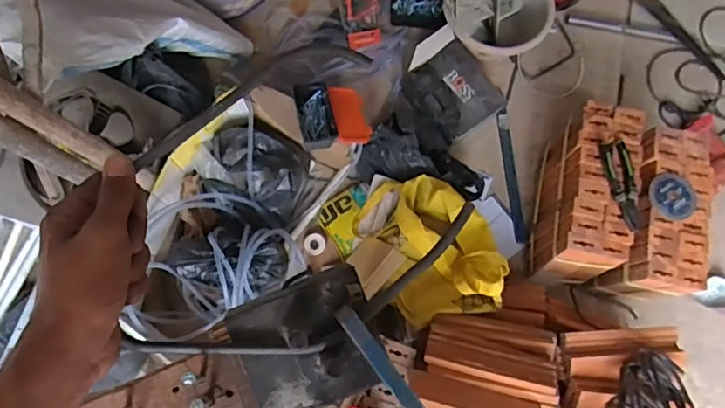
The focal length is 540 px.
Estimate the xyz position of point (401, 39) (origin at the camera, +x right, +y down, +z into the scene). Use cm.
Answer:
(9.2, -39.8, 134.9)

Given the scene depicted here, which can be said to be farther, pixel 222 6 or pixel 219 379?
pixel 222 6

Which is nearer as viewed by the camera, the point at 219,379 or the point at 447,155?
the point at 219,379

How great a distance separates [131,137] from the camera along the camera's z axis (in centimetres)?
122.2

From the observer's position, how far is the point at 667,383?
105.9 cm

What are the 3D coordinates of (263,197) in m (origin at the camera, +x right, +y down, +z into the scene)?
(-0.214, -0.013, 1.157)

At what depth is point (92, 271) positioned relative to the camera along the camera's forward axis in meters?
0.28

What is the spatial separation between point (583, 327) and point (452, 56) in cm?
70.1

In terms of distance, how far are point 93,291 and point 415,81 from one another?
1151 millimetres

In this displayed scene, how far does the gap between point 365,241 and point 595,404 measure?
0.56 m

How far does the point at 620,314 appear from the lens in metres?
1.36

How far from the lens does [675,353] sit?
1.12 meters

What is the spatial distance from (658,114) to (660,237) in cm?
47.5

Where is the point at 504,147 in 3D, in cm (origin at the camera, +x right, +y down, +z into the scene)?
(35.8, -14.4, 143.7)

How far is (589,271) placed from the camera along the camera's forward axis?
47.66 inches

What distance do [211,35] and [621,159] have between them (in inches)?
36.90

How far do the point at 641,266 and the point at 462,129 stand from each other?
479 millimetres

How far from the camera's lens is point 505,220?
1398mm

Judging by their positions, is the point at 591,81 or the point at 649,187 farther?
the point at 591,81

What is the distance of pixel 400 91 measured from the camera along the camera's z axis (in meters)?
1.42

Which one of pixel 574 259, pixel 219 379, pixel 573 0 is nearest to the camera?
pixel 219 379

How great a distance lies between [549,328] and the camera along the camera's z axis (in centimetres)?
119.2

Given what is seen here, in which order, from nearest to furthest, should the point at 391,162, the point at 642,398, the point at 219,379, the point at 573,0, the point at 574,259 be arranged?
the point at 219,379 < the point at 642,398 < the point at 574,259 < the point at 391,162 < the point at 573,0
